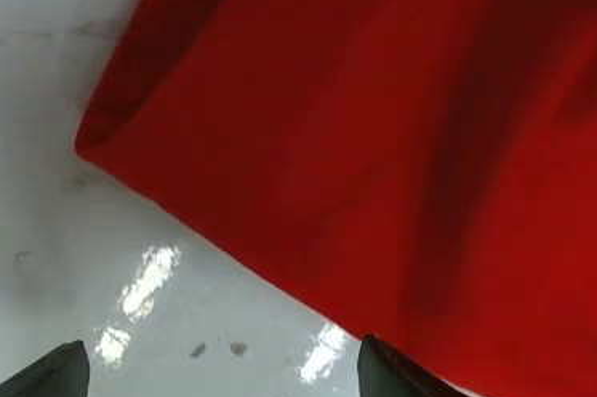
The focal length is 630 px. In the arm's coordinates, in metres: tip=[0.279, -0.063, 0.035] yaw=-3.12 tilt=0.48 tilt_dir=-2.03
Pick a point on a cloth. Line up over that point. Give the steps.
Cloth: pixel (439, 109)
Spot straight below the gripper: (198, 306)
Error right in the picture: about 0.061 m
Error up in the picture: about 0.052 m
Picture right, in the arm's axes = (cos(yaw), sin(yaw)) = (cos(-3.12), sin(-3.12)) = (-1.000, -0.022)
Picture up, in the arm's axes = (-sin(yaw), cos(yaw)) = (0.022, -1.000)
Move = error right * picture right + error up * picture up = 0.061 * (-1.000, -0.022) + 0.052 * (0.022, -1.000) = (-0.060, -0.053) m
New position = tip + move = (0.279, -0.063) + (-0.060, -0.053) = (0.219, -0.116) m
Distance to move = sqrt((-0.060)^2 + (-0.053)^2) = 0.080 m
Lined up to begin with (within 0.02 m)? 0.080 >= 0.02, so no
